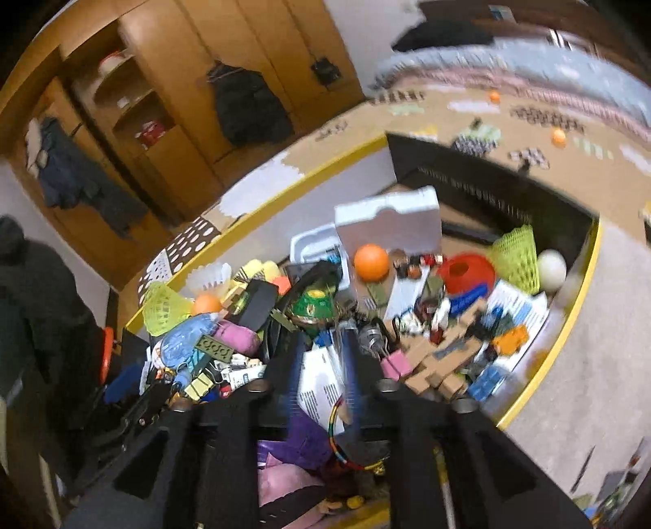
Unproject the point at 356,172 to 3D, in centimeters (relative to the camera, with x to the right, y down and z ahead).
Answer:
(4.5, -14.9, 34.6)

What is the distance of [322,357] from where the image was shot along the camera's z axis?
0.582 ft

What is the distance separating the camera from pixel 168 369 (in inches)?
7.87

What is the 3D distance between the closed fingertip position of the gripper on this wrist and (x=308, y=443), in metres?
0.075

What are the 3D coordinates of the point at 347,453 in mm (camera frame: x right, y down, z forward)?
(14, 112, 127)

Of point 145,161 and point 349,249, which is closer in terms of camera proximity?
point 349,249

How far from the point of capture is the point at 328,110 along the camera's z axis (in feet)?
6.118

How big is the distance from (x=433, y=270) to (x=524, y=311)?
11.4 centimetres

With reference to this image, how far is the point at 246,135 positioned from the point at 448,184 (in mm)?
1672

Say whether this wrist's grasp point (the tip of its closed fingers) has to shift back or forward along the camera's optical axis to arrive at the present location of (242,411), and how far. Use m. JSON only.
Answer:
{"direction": "back", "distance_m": 0.064}

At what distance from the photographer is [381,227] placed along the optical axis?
257 mm

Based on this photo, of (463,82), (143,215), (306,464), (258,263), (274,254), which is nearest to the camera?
(306,464)

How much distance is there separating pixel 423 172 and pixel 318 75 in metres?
2.028

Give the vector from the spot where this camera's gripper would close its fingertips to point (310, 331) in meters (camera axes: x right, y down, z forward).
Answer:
(-0.014, 0.011, 0.073)

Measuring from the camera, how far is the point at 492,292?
7.78 inches

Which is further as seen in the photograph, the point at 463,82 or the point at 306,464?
the point at 463,82

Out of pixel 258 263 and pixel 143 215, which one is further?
pixel 143 215

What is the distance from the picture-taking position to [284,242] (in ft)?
1.148

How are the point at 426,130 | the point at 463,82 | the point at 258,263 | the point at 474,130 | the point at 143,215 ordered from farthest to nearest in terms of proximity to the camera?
1. the point at 143,215
2. the point at 463,82
3. the point at 426,130
4. the point at 474,130
5. the point at 258,263

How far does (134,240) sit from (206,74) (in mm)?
1428

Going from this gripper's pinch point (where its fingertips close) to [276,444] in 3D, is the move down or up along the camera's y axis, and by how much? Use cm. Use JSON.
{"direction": "down", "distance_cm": 7.3}

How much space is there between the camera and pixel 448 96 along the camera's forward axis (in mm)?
668

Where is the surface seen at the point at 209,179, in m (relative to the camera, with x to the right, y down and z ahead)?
(-0.874, -0.708, 1.643)

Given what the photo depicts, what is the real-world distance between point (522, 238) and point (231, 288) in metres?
0.315

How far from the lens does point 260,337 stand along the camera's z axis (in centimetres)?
21.1

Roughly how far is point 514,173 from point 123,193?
2.135 metres

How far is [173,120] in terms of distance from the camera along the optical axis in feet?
4.398
